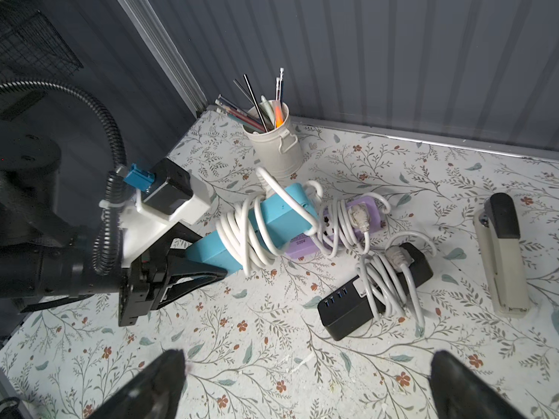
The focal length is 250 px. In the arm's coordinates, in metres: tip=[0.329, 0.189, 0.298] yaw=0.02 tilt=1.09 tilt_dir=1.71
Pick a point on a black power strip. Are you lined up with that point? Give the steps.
Black power strip: pixel (373, 297)
Spot straight below the gripper: (361, 399)
Gap right in the image ≈ 0.031 m
Gap up in the image ≈ 0.096 m
Image right, in the arm's axes = (cos(yaw), sin(yaw)) = (cos(0.02), sin(0.02)) = (1.000, 0.020)
Image up, in the arm's axes = (-sin(yaw), cos(yaw)) = (-0.020, 1.000)
Move = gap right · image right + gap up · image up = 0.031 · (1.000, 0.020) + 0.096 · (-0.020, 1.000) = (0.029, 0.097) m
Goal = tip + move = (0.329, 0.189) + (0.029, 0.097) = (0.358, 0.286) m
Length of the move = √(0.029² + 0.097²) = 0.101 m
Lined up (within 0.02 m)? 0.101 ≥ 0.02, so no
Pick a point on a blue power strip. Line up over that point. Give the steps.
Blue power strip: pixel (283, 218)
Spot straight below the gripper: (361, 399)
Gap right in the image ≈ -0.054 m
Gap up in the image ≈ 0.144 m
Image right, in the arm's axes = (cos(yaw), sin(yaw)) = (cos(0.02), sin(0.02)) = (1.000, 0.020)
Image up, in the arm's axes = (-sin(yaw), cos(yaw)) = (-0.020, 1.000)
Move = gap right · image right + gap up · image up = -0.054 · (1.000, 0.020) + 0.144 · (-0.020, 1.000) = (-0.057, 0.143) m
Goal = tip + move = (0.329, 0.189) + (-0.057, 0.143) = (0.272, 0.332) m
Length of the move = √((-0.057)² + 0.143²) = 0.154 m
Already lined up (within 0.02 m)? 0.154 ≥ 0.02, so no
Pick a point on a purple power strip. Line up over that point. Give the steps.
Purple power strip: pixel (334, 226)
Spot straight below the gripper: (361, 399)
Gap right in the image ≈ -0.013 m
Gap up in the image ≈ 0.198 m
Image right, in the arm's axes = (cos(yaw), sin(yaw)) = (cos(0.02), sin(0.02)) = (1.000, 0.020)
Image up, in the arm's axes = (-sin(yaw), cos(yaw)) = (-0.020, 1.000)
Move = gap right · image right + gap up · image up = -0.013 · (1.000, 0.020) + 0.198 · (-0.020, 1.000) = (-0.017, 0.198) m
Goal = tip + move = (0.329, 0.189) + (-0.017, 0.198) = (0.312, 0.387) m
Length of the move = √((-0.017)² + 0.198²) = 0.199 m
Already lined up (within 0.02 m)? 0.199 ≥ 0.02, so no
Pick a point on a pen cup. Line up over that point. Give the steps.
Pen cup: pixel (274, 149)
Spot straight below the gripper: (361, 399)
Gap right in the image ≈ -0.116 m
Gap up in the image ≈ 0.366 m
Image right, in the arm's axes = (cos(yaw), sin(yaw)) = (cos(0.02), sin(0.02)) = (1.000, 0.020)
Image up, in the arm's axes = (-sin(yaw), cos(yaw)) = (-0.020, 1.000)
Move = gap right · image right + gap up · image up = -0.116 · (1.000, 0.020) + 0.366 · (-0.020, 1.000) = (-0.123, 0.364) m
Goal = tip + move = (0.329, 0.189) + (-0.123, 0.364) = (0.206, 0.553) m
Length of the move = √((-0.123)² + 0.364²) = 0.384 m
Already lined up (within 0.02 m)? 0.384 ≥ 0.02, so no
